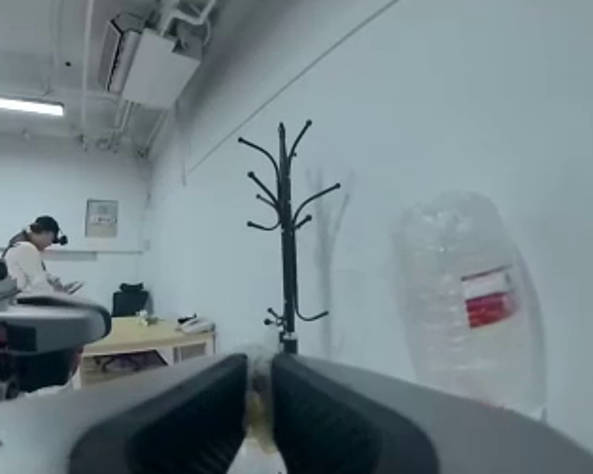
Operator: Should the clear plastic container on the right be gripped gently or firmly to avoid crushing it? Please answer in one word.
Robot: Gently
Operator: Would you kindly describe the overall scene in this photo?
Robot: This is a view from a gripper in a room with pale walls, with dark-tipped fingers at the bottom of the frame. A black coat rack stands near the wall, and a clear plastic bottle with a red and white label is on the right. In the background on the left, someone in a dark cap stands near a wooden desk with a black chair behind it.
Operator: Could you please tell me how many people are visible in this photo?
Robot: One person.
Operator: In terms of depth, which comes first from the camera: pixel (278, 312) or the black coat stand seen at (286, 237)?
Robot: the black coat stand seen at (286, 237)
